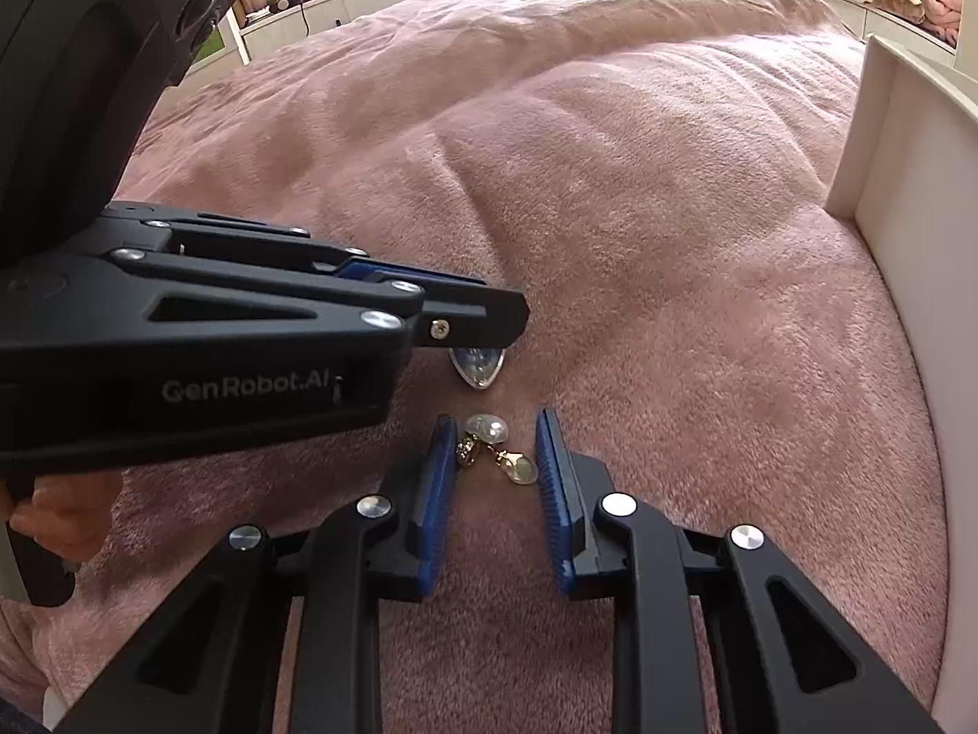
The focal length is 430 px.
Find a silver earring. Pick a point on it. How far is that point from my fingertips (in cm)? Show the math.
Where the fingertips would meet: pixel (501, 433), depth ≈ 12.9 cm
Silver earring: pixel (476, 370), depth ≈ 13.2 cm
Forward = object depth − fingertip depth = 13.2 − 12.9 = 0.3 cm
Right of the fingertips ≈ -0.8 cm
Down from the fingertips ≈ -2.0 cm
Total distance = √(forward² + right² + down²) = √(0.3² + (-0.8)² + (-2.0)²) = 2.2 cm
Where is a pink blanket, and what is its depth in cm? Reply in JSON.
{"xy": [637, 168], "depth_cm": 17.0}
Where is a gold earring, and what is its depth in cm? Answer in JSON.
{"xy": [499, 452], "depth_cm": 11.9}
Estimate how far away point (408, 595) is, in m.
0.07
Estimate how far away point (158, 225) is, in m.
0.08
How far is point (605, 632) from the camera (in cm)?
8.5
